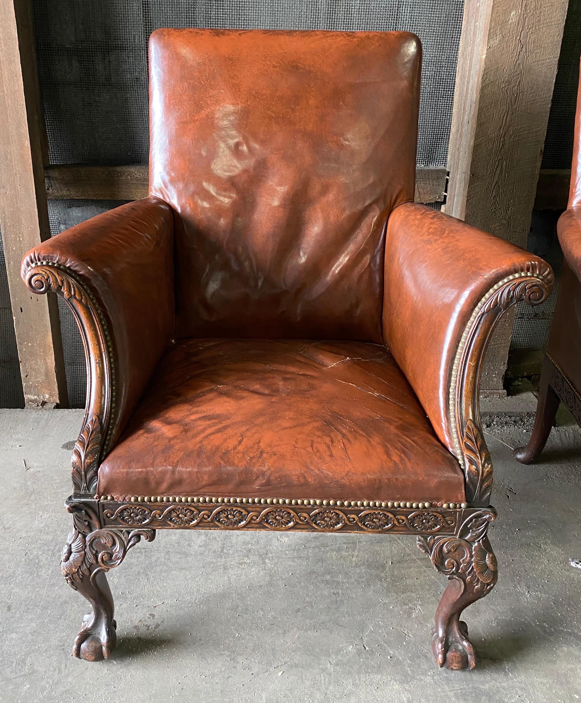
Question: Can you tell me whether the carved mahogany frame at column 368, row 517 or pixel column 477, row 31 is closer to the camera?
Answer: carved mahogany frame at column 368, row 517

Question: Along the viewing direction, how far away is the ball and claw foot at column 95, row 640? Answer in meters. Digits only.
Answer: 1.407

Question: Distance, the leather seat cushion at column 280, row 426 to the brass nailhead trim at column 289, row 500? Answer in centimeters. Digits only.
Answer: 11.5

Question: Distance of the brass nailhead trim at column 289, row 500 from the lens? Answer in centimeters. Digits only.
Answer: 128.5

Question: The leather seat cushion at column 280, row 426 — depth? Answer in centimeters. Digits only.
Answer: 131.0

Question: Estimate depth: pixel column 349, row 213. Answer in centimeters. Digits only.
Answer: 166.5

